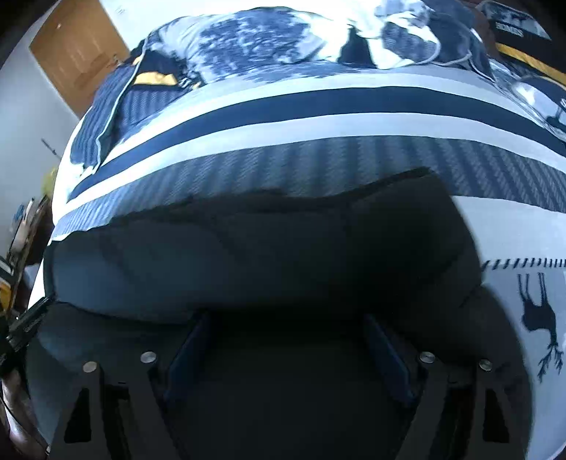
Input: i need the depth for point (231, 182)
(Unit: meters)
Output: 0.251 meters
Input: i need the depth for point (384, 85)
(Unit: meters)
Output: 0.308 meters
Input: i need the depth for point (436, 251)
(Unit: meters)
Output: 0.104 meters
Input: i need the depth for point (139, 327)
(Unit: meters)
Output: 0.124 meters
Input: i need the depth for point (467, 215)
(Unit: meters)
Output: 0.154 meters
Input: i need the depth for point (151, 144)
(Unit: meters)
Output: 0.425 meters
Input: Calculate the distance from point (206, 154) to point (231, 182). (Unit: meters)
Output: 0.097 meters
Input: How far away from the viewer does point (206, 154) sit? (Unit: meters)
Output: 0.307 meters
